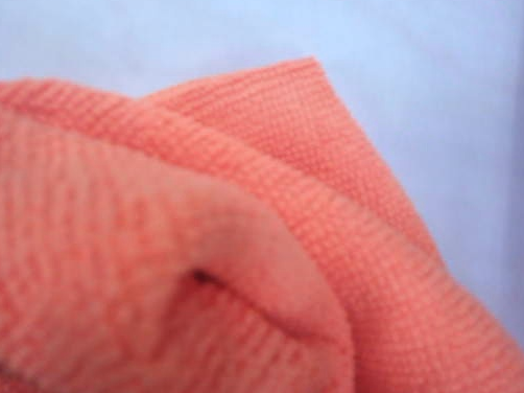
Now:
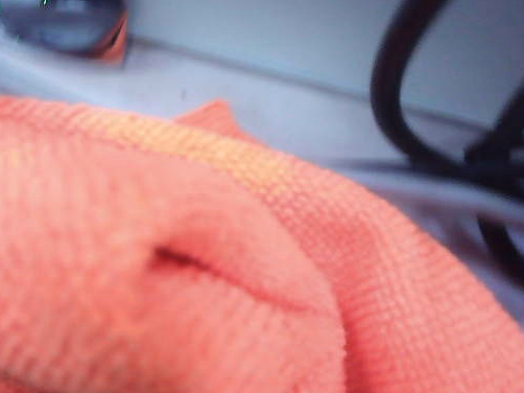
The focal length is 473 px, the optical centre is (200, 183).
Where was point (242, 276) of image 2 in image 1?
moved
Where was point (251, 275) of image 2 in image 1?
moved
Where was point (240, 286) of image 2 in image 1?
moved
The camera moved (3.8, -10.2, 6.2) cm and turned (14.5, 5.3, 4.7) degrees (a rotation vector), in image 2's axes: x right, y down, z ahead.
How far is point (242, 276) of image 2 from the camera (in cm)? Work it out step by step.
Same point in image 1: it moved, so can't triangulate
Depth ~ 7.7 cm
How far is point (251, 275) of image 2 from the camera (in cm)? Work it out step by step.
Same point in image 1: it moved, so can't triangulate
Depth ~ 7.7 cm
